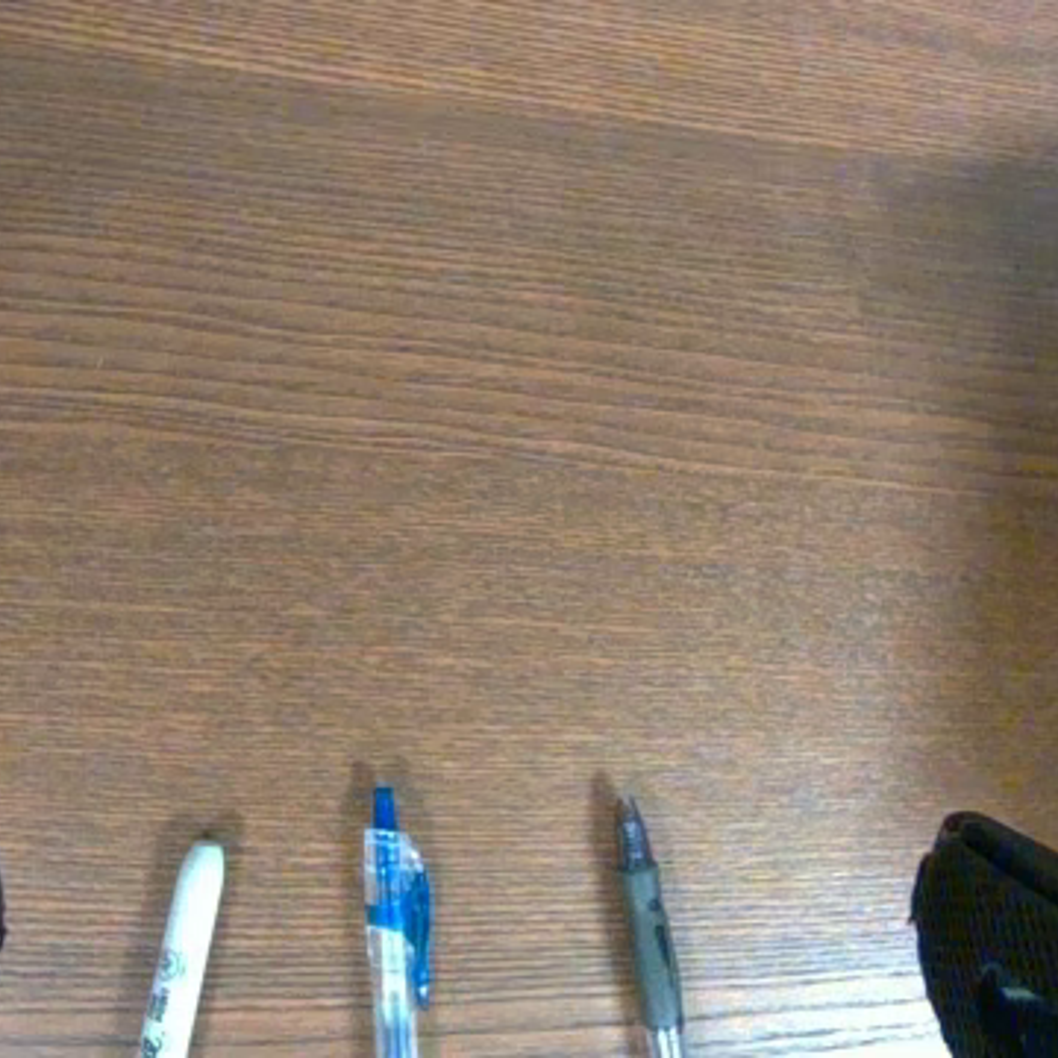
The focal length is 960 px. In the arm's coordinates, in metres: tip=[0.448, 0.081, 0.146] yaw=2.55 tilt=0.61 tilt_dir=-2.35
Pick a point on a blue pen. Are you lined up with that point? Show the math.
Blue pen: at (395, 865)
Spot straight below the gripper: (392, 745)
Error right in the picture ≈ 0.001 m
Error up in the picture ≈ -0.028 m
Picture right, in the arm's axes = (cos(yaw), sin(yaw)) = (cos(2.55), sin(2.55)) = (-0.830, 0.558)
Picture up, in the arm's axes = (-sin(yaw), cos(yaw)) = (-0.558, -0.830)
Move = error right × picture right + error up × picture up = 0.001 × (-0.830, 0.558) + (-0.028) × (-0.558, -0.830) = (0.015, 0.024) m
New position = tip + move = (0.448, 0.081) + (0.015, 0.024) = (0.463, 0.105) m
Distance to move = √(0.015² + 0.024²) = 0.028 m
Lined up (within 0.02 m)? 0.028 ≥ 0.02, so no
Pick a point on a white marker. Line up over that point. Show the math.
White marker: at (198, 880)
Spot straight below the gripper: (392, 745)
Error right in the picture ≈ -0.046 m
Error up in the picture ≈ -0.031 m
Picture right, in the arm's axes = (cos(yaw), sin(yaw)) = (cos(2.55), sin(2.55)) = (-0.830, 0.558)
Picture up, in the arm's axes = (-sin(yaw), cos(yaw)) = (-0.558, -0.830)
Move = error right × picture right + error up × picture up = -0.046 × (-0.830, 0.558) + (-0.031) × (-0.558, -0.830) = (0.055, 0.000) m
New position = tip + move = (0.448, 0.081) + (0.055, 0.000) = (0.503, 0.081) m
Distance to move = √(0.055² + 0.000²) = 0.055 m
Lined up to begin with (within 0.02 m)? 0.055 ≥ 0.02, so no
